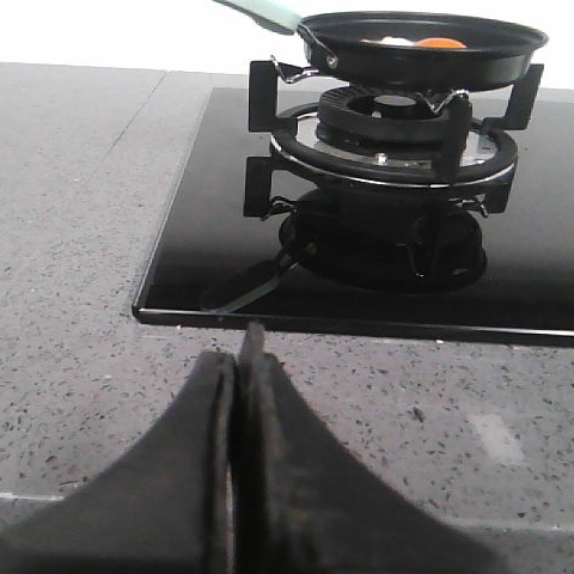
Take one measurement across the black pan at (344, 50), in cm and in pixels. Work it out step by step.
True size ≈ 13.4 cm
Opposite edges: (307, 47), (531, 56)
Size in pixels = sqrt((531 - 307)^2 + (56 - 47)^2) = 224 px
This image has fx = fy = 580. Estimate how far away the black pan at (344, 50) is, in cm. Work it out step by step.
Distance = focal length * true size / size in pixels = 580 * 13.4 / 224 = 34.7 cm
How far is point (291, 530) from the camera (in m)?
0.063
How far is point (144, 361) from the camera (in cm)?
22.3
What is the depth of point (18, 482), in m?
0.173
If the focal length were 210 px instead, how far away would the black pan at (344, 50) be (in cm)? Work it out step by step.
Distance = focal length * true size / size in pixels = 210 * 13.4 / 224 = 12.6 cm
